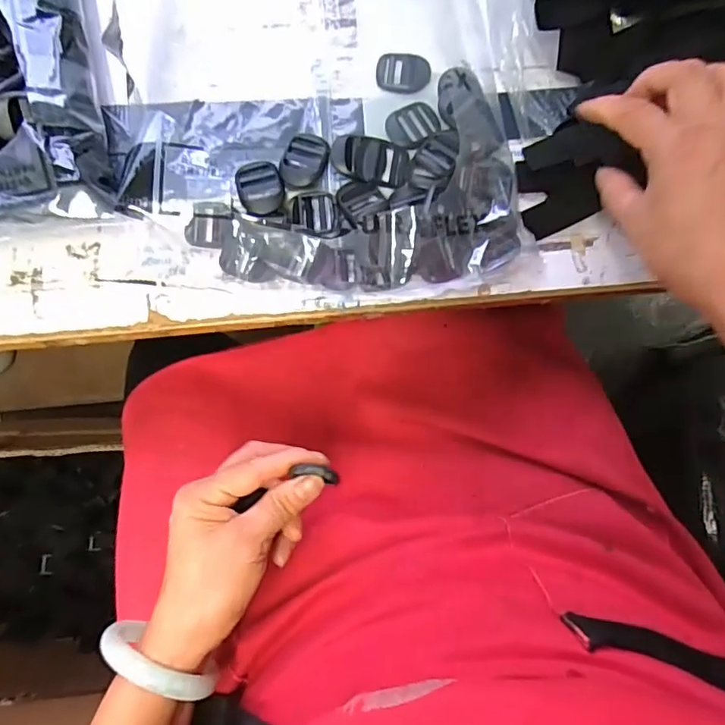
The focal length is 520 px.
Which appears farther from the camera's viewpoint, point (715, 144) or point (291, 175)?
point (291, 175)

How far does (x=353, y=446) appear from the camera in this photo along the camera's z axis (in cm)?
45.8

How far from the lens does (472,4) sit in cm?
38.5

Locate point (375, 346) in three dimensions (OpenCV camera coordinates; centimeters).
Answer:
(1.2, -1.4, 48.4)

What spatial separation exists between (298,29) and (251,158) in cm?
11.3

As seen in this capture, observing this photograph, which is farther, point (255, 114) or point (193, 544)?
point (255, 114)

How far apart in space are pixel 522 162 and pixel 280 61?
0.639 feet

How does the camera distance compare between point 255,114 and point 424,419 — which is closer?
point 255,114

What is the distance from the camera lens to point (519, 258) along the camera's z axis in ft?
1.13

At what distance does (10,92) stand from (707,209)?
0.41 metres

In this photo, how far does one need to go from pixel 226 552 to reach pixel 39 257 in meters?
0.24

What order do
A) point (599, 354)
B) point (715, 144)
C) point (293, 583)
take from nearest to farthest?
point (715, 144) < point (293, 583) < point (599, 354)

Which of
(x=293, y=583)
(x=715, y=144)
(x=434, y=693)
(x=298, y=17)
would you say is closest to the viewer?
(x=434, y=693)

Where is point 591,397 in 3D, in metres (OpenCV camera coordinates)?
(0.189, 0.028, 0.429)

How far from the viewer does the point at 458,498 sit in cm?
41.9

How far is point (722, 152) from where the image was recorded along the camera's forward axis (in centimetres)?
26.5

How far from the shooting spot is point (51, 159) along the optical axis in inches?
12.24

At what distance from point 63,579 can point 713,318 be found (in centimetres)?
98.8

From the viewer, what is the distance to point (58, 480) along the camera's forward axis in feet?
2.82

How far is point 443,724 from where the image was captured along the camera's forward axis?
20.4 centimetres

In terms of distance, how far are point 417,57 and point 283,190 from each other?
0.15 meters

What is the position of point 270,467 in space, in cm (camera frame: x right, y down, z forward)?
(-5.5, 6.3, 31.3)

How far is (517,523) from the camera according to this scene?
14.28 inches
